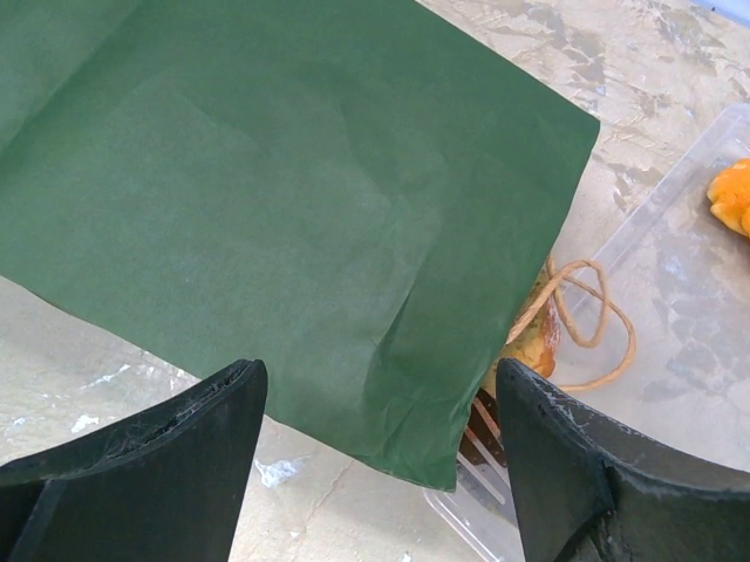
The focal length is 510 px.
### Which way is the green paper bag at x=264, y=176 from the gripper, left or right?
left

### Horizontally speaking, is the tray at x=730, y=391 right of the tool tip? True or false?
true

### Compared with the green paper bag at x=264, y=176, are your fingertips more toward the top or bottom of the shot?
bottom

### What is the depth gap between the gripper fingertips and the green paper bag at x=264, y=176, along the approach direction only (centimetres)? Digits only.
9.0

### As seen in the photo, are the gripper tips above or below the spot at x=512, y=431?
above

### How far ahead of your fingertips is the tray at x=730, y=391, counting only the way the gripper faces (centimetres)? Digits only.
9.3

